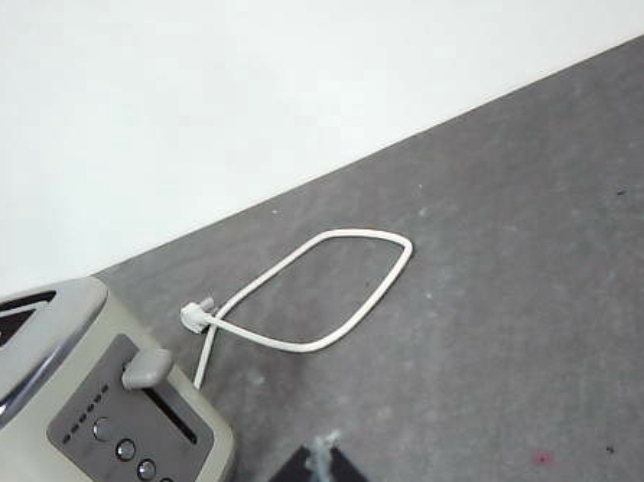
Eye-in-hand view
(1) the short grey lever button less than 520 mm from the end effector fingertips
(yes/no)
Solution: yes
